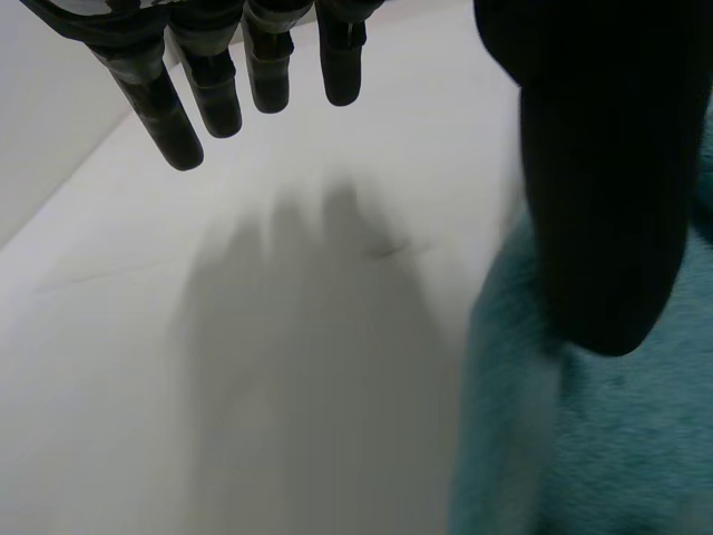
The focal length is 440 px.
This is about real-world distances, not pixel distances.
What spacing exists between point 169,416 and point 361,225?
0.117 metres

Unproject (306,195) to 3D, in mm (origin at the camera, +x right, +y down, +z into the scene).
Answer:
(-28, -42, 242)

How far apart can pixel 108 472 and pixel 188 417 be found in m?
0.030

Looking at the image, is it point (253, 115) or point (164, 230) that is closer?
point (164, 230)

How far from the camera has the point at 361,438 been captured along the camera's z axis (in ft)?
0.451

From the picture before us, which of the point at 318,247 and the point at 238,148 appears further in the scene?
the point at 238,148

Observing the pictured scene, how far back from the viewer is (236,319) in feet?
0.602

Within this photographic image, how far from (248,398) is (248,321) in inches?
1.43

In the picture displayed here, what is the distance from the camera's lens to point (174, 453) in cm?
14.6

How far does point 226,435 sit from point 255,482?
20 mm

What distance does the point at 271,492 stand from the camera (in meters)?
0.131

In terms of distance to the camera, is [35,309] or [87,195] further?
[87,195]

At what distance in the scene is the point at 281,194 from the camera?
0.810 ft

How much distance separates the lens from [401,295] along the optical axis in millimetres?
176

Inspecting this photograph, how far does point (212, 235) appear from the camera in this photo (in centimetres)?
23.0

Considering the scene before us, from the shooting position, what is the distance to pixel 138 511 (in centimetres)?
13.4

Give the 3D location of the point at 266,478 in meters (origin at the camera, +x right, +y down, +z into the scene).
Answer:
(-0.028, 0.064, 0.133)

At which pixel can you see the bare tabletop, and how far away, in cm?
(279, 369), 16.1 cm
